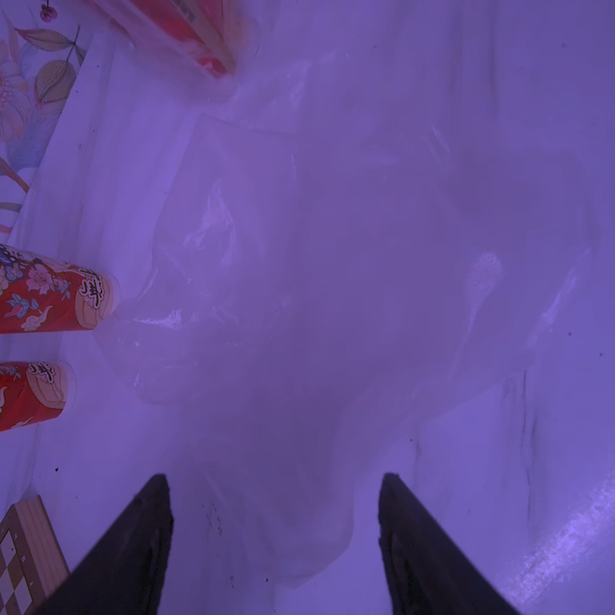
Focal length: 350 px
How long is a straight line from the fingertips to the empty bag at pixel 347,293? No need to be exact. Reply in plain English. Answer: The distance separating the empty bag at pixel 347,293 from the fingertips is 0.17 m.
